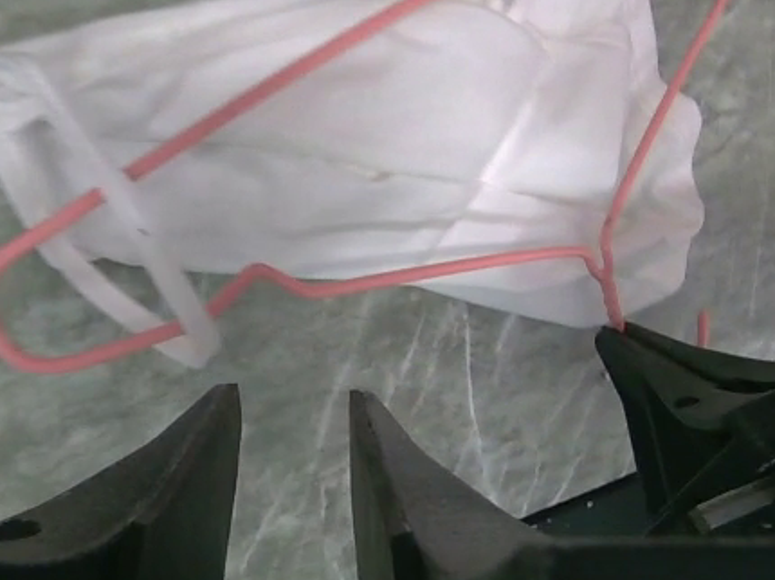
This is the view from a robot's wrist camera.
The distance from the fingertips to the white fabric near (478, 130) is 153 mm.
